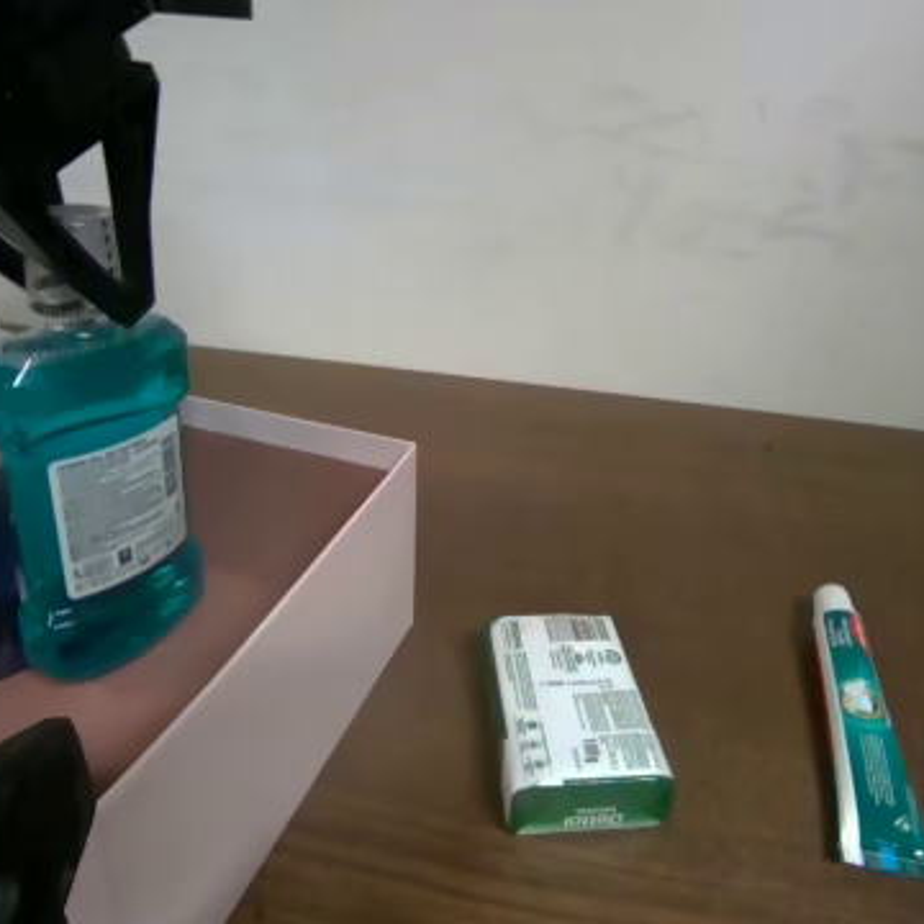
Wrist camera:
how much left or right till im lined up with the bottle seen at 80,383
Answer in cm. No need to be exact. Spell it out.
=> fourteen centimetres left
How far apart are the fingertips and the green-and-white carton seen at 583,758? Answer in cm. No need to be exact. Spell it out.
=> twenty centimetres
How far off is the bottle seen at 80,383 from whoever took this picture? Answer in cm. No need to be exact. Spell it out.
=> twenty-seven centimetres
